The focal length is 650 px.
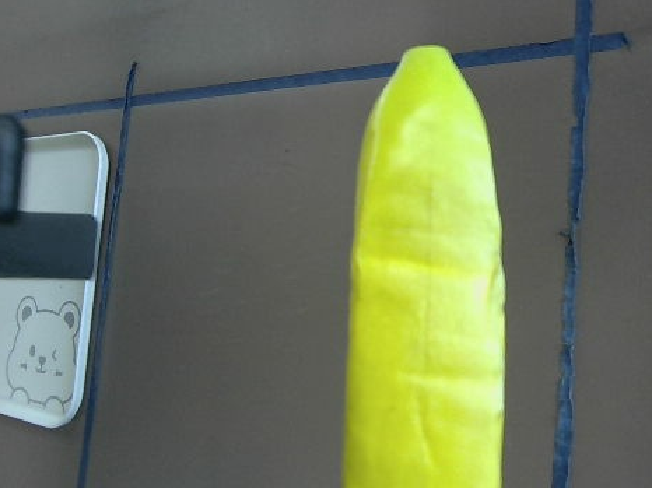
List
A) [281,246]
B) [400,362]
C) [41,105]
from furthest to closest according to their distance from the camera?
1. [41,105]
2. [281,246]
3. [400,362]

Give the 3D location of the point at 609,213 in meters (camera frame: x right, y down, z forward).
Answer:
(0.155, -0.017, 0.347)

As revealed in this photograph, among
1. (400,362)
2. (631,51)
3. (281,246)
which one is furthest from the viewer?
(281,246)

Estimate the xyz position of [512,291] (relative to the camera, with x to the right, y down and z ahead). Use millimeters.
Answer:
(109, 28, 374)

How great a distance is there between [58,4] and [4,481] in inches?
18.79

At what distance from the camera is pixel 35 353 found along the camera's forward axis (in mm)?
630

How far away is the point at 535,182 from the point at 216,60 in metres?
0.29

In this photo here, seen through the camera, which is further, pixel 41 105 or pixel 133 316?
pixel 41 105

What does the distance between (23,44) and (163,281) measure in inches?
13.94

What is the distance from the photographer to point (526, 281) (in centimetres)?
37.0

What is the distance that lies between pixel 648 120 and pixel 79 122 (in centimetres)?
50.9

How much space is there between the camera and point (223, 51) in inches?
20.88

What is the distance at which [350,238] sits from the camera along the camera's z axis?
441 millimetres

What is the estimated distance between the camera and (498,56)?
39.2 centimetres

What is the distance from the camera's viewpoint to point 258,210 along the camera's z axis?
492 mm

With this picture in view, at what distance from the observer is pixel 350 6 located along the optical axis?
0.46 metres

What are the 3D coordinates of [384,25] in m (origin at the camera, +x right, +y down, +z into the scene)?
(0.040, -0.152, 0.443)

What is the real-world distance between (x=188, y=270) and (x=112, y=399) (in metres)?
0.14

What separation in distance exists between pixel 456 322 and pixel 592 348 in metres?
0.26

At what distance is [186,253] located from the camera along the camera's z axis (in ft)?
1.74

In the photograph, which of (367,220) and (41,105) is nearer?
(367,220)

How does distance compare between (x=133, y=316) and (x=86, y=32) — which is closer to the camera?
(x=133, y=316)

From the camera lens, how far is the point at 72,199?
623 mm
